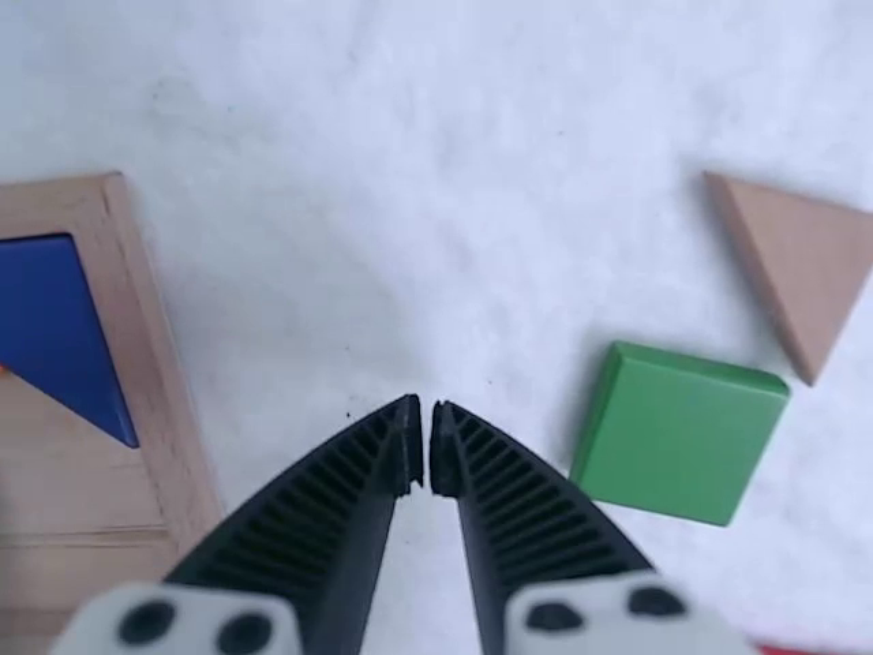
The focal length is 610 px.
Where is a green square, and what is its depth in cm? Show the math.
Position in the image: (679, 430)
Edges: (585, 415), (761, 453)
Size in pixels = sqrt((761 - 585)^2 + (453 - 415)^2) = 180 px
Real size ≈ 3.6 cm
Distance from the camera = focal length * real size / size in pixels = 610 * 3.6 / 180 = 12.2 cm
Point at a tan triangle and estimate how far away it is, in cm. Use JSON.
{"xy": [798, 266], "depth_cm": 11.6}
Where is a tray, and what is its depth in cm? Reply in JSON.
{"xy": [143, 369], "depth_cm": 12.8}
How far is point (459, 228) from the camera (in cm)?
12.2
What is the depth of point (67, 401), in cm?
13.2
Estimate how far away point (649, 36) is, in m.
0.108
